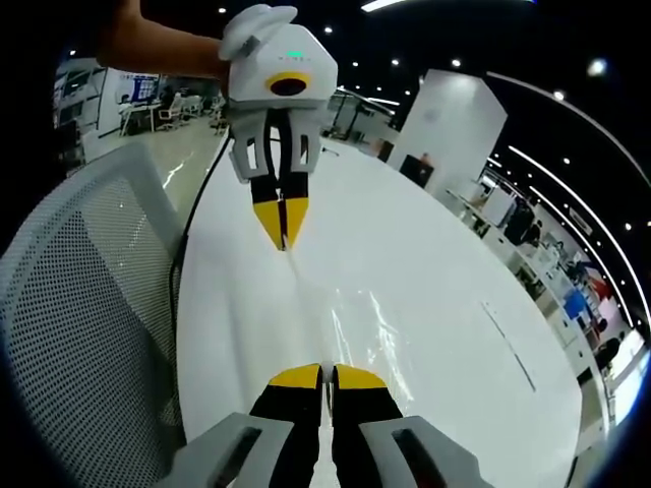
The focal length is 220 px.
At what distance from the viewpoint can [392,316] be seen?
296mm

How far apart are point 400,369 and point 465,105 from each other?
10.025 ft

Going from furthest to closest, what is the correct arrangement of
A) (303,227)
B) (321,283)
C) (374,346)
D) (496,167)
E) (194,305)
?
(496,167), (303,227), (321,283), (374,346), (194,305)

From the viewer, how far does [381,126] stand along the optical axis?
14.017 feet

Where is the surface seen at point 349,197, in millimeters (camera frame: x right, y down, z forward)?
(71, -181, 602)

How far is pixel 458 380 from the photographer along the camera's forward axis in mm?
234

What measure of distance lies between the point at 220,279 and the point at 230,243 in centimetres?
7.2

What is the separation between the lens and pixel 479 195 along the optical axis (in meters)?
2.01

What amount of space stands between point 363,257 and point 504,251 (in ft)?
7.08

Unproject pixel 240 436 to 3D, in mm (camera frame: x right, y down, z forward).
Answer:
(-25, 53, 45)

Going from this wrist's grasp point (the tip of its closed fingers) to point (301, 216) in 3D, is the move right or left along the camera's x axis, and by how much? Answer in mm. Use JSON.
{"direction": "left", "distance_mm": 32}

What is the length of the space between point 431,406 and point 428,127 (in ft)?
9.68

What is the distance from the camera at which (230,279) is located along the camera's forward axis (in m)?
0.25

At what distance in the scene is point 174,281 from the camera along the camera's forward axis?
233mm

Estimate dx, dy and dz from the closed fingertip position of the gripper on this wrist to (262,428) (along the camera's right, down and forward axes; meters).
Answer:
(-0.031, -0.003, -0.077)

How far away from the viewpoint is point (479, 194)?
6.584 ft

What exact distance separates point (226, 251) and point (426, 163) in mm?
2792

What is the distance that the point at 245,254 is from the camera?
0.29 m

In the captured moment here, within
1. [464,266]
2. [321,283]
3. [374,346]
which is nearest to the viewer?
[374,346]

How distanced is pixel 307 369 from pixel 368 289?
9.47 inches

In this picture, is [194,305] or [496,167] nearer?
[194,305]

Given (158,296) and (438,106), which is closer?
(158,296)

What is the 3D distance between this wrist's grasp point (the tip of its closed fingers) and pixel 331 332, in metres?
0.12

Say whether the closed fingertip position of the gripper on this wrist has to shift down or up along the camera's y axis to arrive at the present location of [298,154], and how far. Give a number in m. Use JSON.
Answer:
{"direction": "up", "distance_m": 0.145}

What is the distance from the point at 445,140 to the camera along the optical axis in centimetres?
209.0

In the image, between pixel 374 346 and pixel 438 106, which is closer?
pixel 374 346

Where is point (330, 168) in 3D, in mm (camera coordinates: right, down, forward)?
(22, -367, 806)
